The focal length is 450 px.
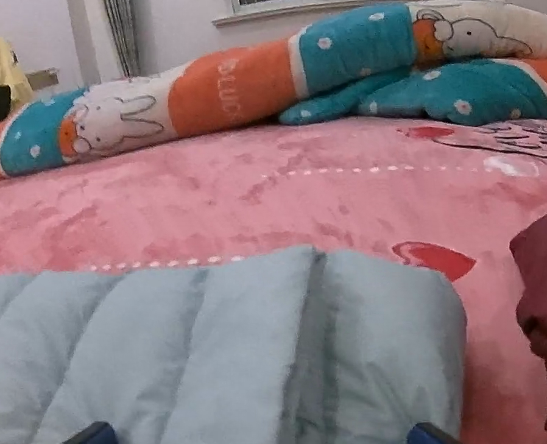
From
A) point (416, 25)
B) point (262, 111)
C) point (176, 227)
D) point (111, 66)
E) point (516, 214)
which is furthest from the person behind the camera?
point (111, 66)

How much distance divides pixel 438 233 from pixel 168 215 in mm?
254

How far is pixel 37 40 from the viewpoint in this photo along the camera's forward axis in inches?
76.00

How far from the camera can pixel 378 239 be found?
1.036ft

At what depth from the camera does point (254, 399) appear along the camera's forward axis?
0.121 metres

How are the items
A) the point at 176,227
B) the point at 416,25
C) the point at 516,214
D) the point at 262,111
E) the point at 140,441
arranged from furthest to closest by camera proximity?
the point at 262,111, the point at 416,25, the point at 176,227, the point at 516,214, the point at 140,441

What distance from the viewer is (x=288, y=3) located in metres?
2.114

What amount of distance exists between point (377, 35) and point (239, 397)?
0.712 meters

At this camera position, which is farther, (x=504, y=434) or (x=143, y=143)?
(x=143, y=143)

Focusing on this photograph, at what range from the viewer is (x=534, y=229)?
226mm

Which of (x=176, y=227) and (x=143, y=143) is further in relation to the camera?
(x=143, y=143)

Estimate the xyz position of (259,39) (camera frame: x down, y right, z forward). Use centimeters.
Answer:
(-94.0, -6.8, 218.4)

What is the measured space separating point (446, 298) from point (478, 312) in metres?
0.070

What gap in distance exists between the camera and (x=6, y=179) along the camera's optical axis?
0.954m

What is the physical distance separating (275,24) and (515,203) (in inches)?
81.26

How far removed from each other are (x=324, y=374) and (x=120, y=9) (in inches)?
96.87

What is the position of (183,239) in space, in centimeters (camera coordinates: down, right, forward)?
(1.3, -7.6, 38.0)

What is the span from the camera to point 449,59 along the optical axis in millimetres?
706

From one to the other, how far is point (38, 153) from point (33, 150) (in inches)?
0.78

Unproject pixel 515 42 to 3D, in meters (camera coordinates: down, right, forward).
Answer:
(-0.324, 0.398, 0.649)

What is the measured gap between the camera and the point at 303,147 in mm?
563

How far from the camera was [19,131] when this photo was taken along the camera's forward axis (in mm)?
932
